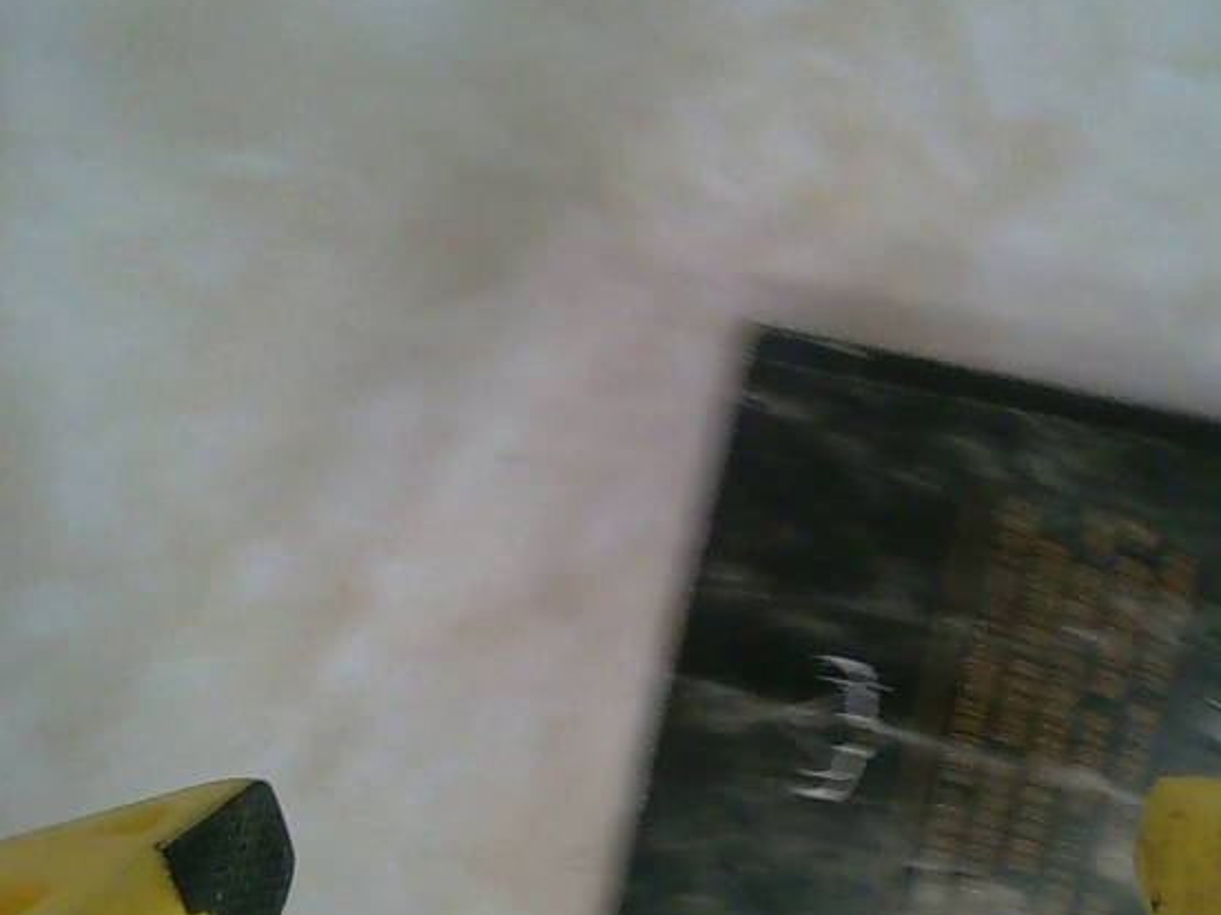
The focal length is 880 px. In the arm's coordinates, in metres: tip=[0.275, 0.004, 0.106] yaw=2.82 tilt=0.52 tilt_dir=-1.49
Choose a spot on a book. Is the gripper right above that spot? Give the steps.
Book: at (996, 601)
Going straight down, the gripper lands at: (795, 690)
Gap right in the image: about 0.038 m
Gap up in the image: about 0.017 m
Image right, in the arm's axes = (cos(yaw), sin(yaw)) = (cos(2.82), sin(2.82)) = (-0.949, 0.316)
Image up, in the arm's axes = (-sin(yaw), cos(yaw)) = (-0.316, -0.949)
Move = gap right * image right + gap up * image up = 0.038 * (-0.949, 0.316) + 0.017 * (-0.316, -0.949) = (-0.041, -0.004) m
Goal = tip + move = (0.275, 0.004) + (-0.041, -0.004) = (0.234, 0.000) m
Distance to move = sqrt((-0.041)^2 + (-0.004)^2) = 0.041 m
Lined up (within 0.02 m)? 0.041 >= 0.02, so no
